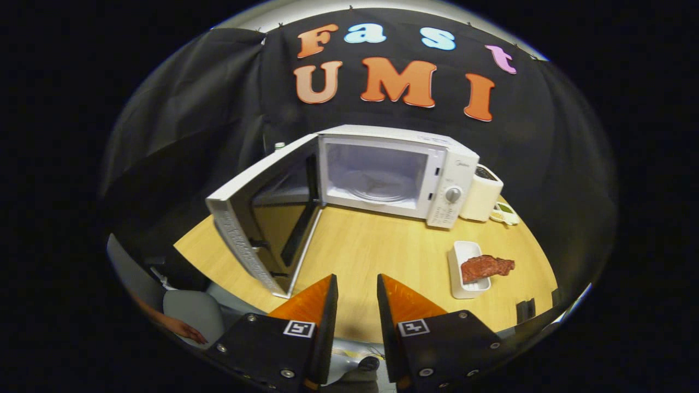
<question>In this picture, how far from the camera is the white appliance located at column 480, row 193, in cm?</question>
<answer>Close to 43 centimetres.</answer>
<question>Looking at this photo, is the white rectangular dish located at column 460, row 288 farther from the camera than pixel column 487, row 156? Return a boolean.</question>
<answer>False</answer>
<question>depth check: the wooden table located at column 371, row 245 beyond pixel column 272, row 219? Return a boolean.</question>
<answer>True</answer>
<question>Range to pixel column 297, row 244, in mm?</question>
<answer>The depth is 343 millimetres.</answer>
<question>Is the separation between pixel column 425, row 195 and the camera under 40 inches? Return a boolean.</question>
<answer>True</answer>
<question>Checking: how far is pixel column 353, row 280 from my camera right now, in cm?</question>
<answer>33 centimetres.</answer>
